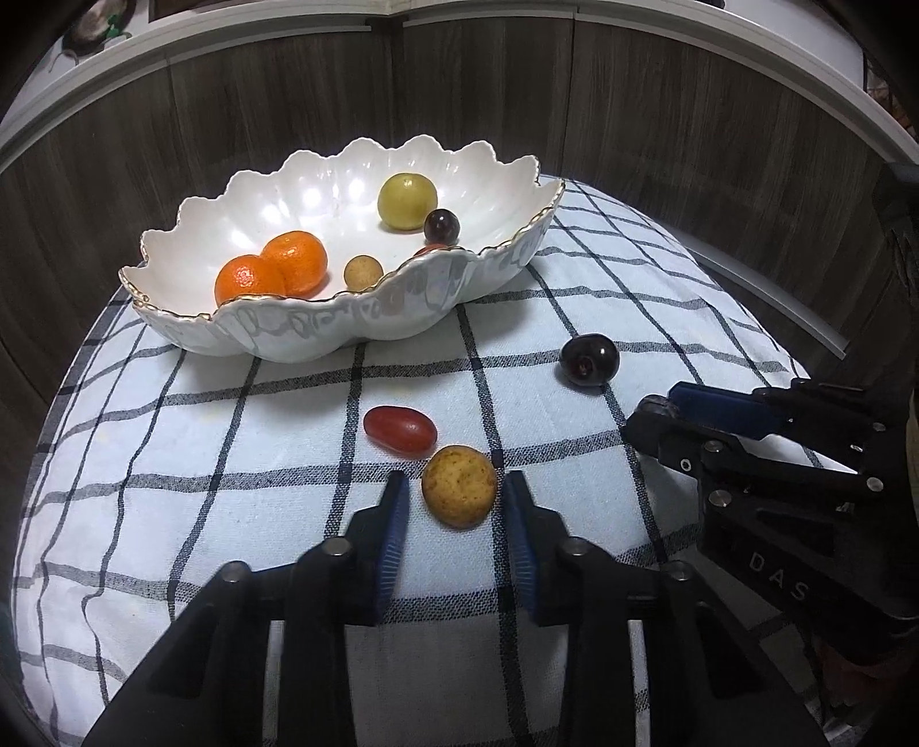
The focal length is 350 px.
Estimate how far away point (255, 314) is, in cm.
9.7
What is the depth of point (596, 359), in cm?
14.6
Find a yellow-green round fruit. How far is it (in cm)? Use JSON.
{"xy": [406, 198], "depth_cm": 22.9}
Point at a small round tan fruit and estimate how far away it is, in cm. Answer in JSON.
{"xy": [458, 478], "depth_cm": 10.8}
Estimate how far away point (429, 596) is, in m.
0.101
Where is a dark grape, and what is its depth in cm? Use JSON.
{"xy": [589, 359], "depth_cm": 14.7}
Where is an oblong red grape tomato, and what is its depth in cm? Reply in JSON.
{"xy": [406, 431], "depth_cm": 13.0}
